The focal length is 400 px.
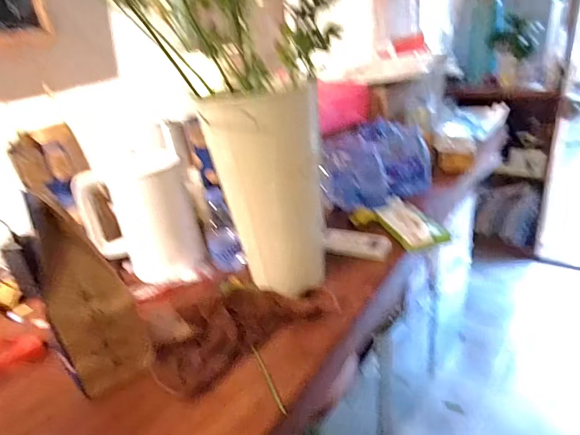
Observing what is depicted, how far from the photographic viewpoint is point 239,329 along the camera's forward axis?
0.604m

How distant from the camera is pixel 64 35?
56.94 inches

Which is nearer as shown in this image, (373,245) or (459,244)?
(373,245)

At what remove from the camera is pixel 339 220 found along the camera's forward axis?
1.028 m

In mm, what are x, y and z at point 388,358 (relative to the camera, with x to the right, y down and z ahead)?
(263, 374, 1071)

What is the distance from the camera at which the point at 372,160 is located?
0.912 m

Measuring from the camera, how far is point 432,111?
1139 mm

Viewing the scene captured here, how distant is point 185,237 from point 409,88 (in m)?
0.752

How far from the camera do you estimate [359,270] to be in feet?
2.446

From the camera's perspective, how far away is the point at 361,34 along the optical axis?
4.462 feet

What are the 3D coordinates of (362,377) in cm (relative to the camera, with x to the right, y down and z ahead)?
(17.4, 38.6, 97.0)

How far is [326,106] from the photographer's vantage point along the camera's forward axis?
3.360ft

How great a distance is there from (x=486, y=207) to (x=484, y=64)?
66.7 centimetres

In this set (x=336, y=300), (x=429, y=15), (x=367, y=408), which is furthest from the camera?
(x=429, y=15)

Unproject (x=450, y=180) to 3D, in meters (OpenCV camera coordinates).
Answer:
(0.454, -0.105, 1.137)

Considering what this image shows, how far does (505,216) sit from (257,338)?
5.794ft

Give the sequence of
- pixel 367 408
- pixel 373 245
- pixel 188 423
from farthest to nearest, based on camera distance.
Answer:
pixel 367 408 > pixel 373 245 > pixel 188 423

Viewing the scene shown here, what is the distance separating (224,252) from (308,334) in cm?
26.9

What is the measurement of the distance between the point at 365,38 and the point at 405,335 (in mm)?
969

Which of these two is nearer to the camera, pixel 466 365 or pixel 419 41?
pixel 419 41

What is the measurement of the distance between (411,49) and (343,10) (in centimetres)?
27.9

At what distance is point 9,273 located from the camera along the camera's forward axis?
2.641 feet

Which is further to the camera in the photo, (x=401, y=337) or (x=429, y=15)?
(x=429, y=15)
